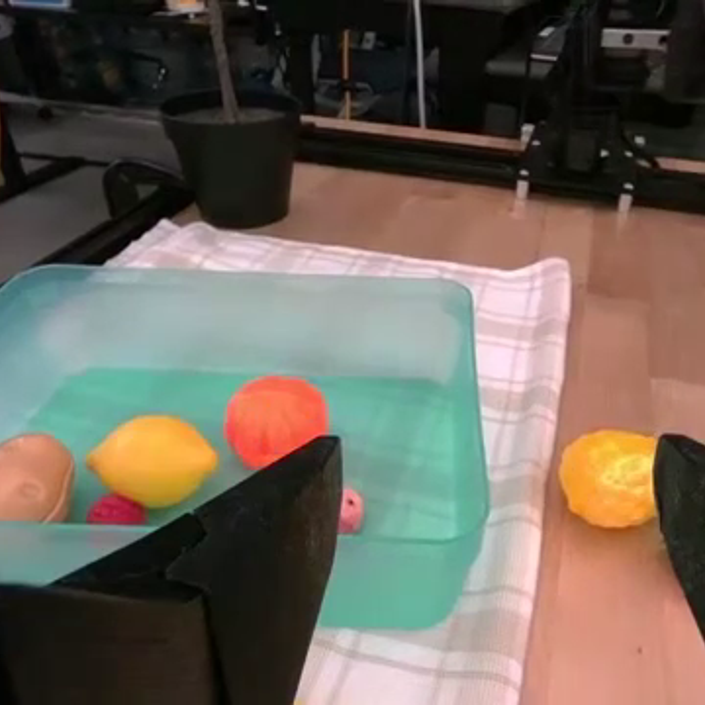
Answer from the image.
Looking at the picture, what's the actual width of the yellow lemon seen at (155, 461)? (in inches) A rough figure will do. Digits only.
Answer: 2
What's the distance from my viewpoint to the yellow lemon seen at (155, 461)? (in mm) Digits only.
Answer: 282
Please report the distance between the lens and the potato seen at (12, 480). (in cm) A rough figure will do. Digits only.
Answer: 26
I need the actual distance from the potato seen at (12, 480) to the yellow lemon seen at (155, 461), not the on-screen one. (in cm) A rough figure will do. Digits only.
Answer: 6
